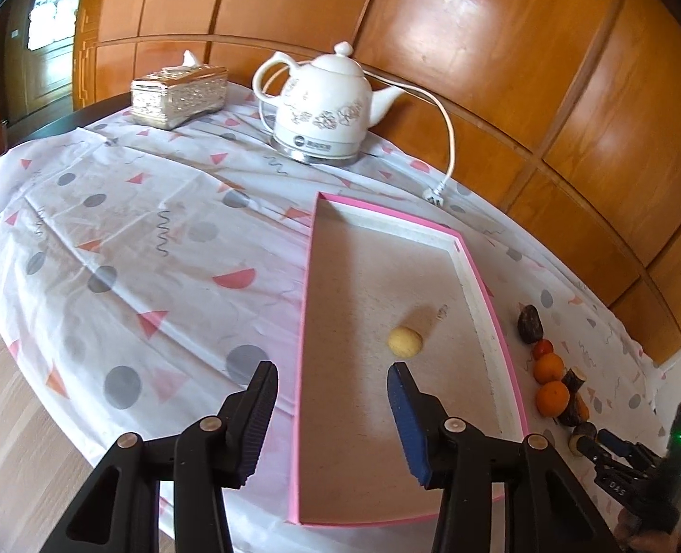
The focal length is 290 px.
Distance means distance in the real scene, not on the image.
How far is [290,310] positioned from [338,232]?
0.379 ft

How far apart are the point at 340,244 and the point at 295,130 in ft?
0.705

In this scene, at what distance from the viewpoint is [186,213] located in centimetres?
26.9

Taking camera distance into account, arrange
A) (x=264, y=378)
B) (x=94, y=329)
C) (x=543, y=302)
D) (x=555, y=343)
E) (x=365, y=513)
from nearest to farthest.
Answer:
(x=264, y=378) < (x=365, y=513) < (x=94, y=329) < (x=555, y=343) < (x=543, y=302)

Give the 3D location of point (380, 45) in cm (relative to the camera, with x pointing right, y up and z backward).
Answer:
(7.5, 41.8, -39.7)

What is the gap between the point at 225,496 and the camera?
12.4 centimetres

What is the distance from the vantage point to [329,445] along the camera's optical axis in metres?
0.162

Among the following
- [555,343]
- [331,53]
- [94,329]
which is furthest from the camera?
[331,53]

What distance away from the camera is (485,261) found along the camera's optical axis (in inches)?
14.75

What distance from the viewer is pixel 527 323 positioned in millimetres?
296

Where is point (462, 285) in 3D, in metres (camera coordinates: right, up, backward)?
(0.142, -0.009, -0.317)

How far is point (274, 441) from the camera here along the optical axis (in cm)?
15.6

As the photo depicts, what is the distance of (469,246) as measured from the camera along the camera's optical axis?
0.372m

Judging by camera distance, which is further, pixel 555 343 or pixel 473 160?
pixel 473 160

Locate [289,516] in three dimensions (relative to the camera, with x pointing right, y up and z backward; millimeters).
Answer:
(-29, -141, -125)

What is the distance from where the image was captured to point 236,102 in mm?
516

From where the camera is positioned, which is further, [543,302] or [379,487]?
[543,302]

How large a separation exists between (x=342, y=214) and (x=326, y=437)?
233 millimetres

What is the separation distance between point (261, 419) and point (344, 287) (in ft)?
0.589

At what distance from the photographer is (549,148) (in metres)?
0.379

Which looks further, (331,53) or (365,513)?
(331,53)

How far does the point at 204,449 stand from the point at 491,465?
0.256ft

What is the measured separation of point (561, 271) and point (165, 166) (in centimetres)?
70.6
